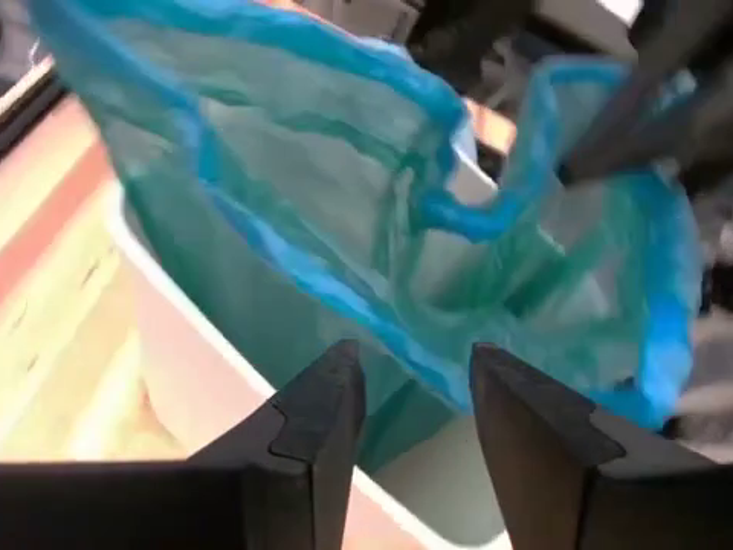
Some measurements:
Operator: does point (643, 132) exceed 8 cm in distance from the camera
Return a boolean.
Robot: True
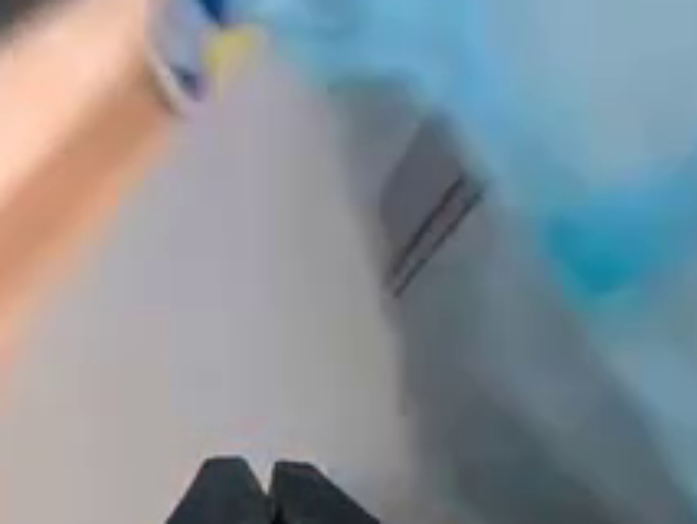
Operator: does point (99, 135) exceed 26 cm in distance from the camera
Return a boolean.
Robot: True
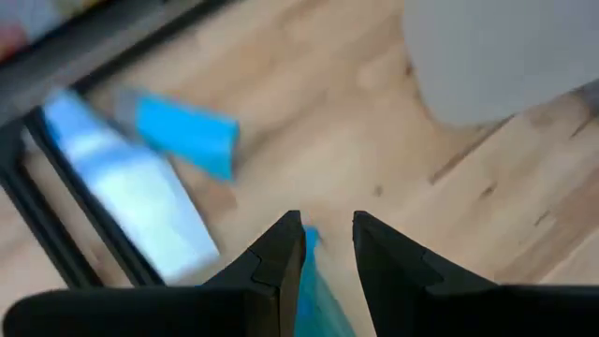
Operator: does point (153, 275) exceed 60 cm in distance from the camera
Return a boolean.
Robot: False
